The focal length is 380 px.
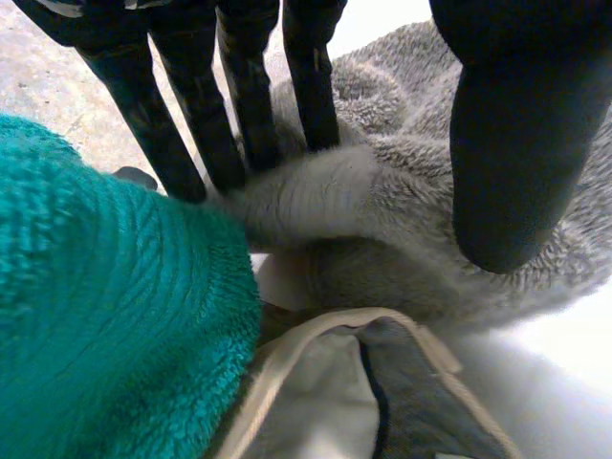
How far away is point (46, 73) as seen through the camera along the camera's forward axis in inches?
18.49

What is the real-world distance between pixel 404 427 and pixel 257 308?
0.192 ft

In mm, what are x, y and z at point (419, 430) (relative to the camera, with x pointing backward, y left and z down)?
(-111, -33, 59)

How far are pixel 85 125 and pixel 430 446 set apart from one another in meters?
0.555

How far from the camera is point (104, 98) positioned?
510mm

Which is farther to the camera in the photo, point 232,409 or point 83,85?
point 83,85

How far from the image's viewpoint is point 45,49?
467 mm

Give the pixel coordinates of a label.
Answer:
(325,392)

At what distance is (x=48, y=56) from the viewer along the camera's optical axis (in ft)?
1.539

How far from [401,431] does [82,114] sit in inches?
21.65

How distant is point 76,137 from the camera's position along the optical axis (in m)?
0.496

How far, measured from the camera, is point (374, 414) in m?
0.122

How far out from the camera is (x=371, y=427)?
12.1cm

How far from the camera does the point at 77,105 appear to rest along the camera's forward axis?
0.493 m

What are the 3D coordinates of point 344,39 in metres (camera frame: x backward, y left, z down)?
(-0.442, -0.045, -0.229)
